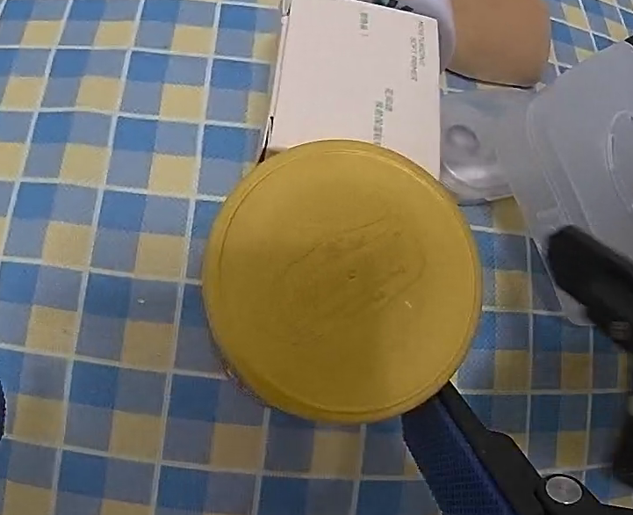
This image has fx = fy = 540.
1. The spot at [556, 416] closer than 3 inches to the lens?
no
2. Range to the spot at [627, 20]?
9.3 inches
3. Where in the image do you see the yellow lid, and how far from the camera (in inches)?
[341, 279], 4.0 inches
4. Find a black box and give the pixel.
not found
